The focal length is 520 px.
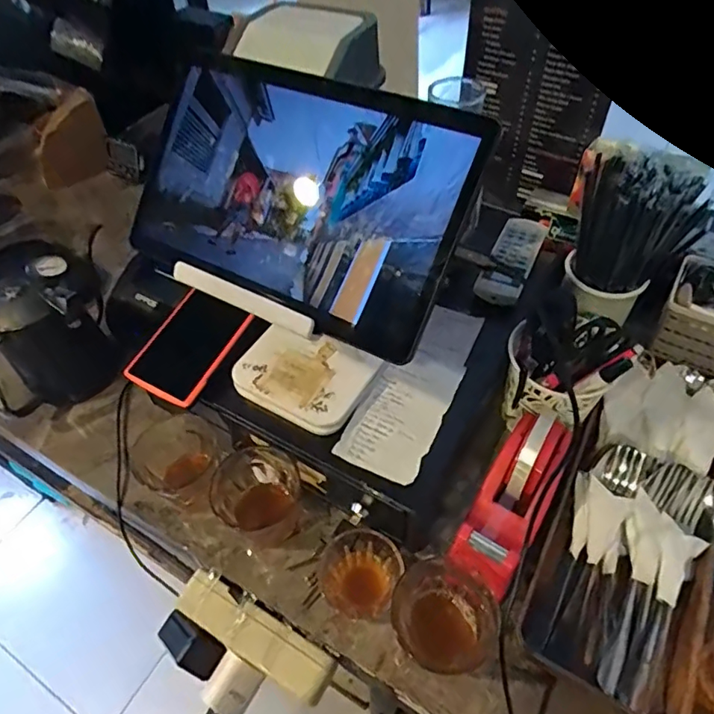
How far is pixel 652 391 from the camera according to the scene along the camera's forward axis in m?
0.53

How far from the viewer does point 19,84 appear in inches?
33.58

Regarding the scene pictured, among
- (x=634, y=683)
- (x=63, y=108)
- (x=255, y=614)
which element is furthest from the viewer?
(x=63, y=108)

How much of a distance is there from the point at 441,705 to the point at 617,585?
0.581 ft

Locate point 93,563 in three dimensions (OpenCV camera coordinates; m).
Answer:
(-0.732, 0.574, 1.435)

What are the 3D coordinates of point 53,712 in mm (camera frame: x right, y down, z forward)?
(-756, 886, 1285)

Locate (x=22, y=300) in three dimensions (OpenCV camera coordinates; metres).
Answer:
(-0.347, -0.058, 0.534)

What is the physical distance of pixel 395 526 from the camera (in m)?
0.47

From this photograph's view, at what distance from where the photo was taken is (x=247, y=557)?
48.9cm

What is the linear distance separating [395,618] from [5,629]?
139.2 cm

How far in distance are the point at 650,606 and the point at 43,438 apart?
61.7 centimetres

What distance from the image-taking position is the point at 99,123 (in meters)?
0.99

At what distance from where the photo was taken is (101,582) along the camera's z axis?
1.43m

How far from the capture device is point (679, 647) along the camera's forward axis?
0.41 m

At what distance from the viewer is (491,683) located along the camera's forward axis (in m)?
0.42

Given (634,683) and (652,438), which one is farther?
(652,438)

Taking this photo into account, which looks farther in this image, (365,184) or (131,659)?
(131,659)

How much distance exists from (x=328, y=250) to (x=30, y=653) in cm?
151.4

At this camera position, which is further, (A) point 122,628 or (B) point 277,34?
(A) point 122,628

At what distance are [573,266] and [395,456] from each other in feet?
1.02

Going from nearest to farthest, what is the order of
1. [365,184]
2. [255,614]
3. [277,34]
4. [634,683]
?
[365,184]
[634,683]
[255,614]
[277,34]

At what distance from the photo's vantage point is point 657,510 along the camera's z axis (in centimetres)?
45.4

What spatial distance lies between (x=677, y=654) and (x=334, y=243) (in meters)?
0.42
